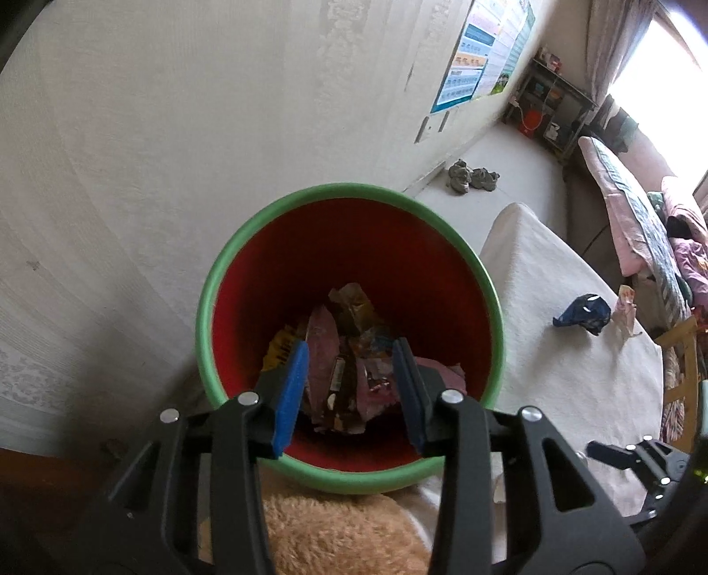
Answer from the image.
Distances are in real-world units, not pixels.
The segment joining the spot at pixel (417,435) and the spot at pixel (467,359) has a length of 0.175 metres.
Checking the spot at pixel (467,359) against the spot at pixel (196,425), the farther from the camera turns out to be the spot at pixel (467,359).
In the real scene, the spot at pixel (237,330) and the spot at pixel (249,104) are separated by 0.221 metres, point to point.
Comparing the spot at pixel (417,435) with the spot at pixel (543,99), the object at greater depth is the spot at pixel (543,99).
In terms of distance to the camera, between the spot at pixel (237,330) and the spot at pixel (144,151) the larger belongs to the spot at pixel (237,330).
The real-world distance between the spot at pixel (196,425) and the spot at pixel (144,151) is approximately 0.214 metres.
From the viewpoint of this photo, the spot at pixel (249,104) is 0.216 metres away.
